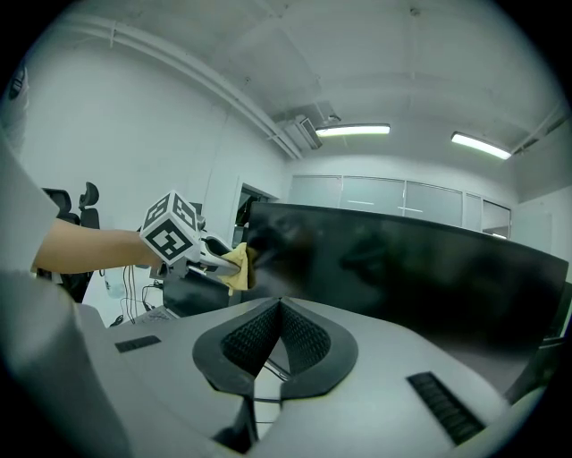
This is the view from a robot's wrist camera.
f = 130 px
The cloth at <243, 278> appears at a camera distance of 275 millimeters.
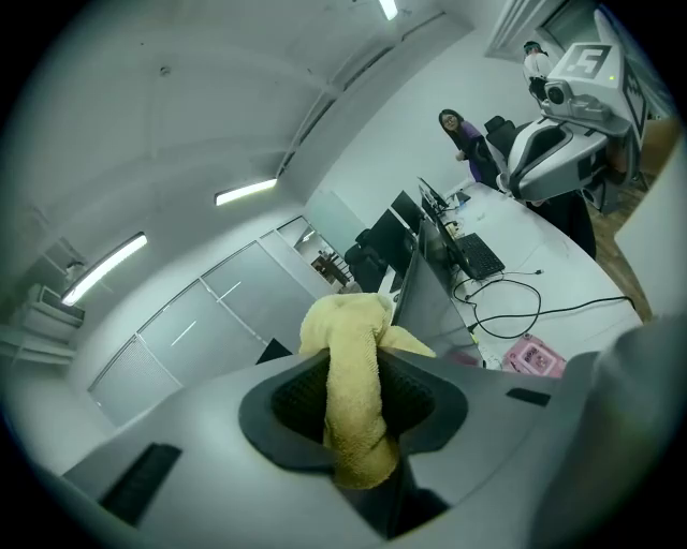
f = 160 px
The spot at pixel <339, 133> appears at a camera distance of 2654 millimeters.
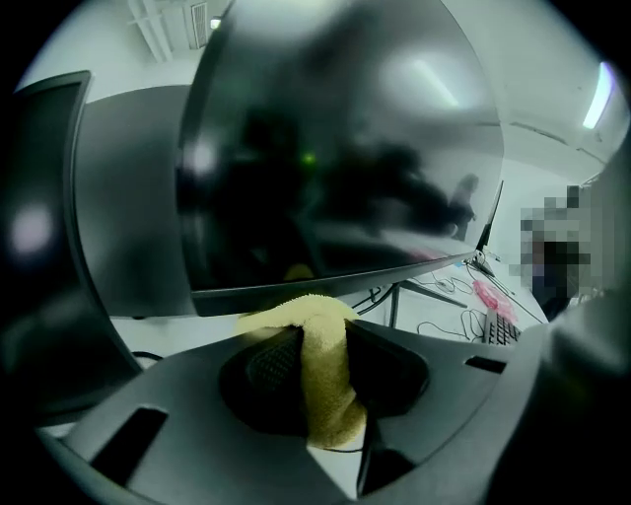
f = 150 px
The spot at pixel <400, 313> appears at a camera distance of 222 millimeters.
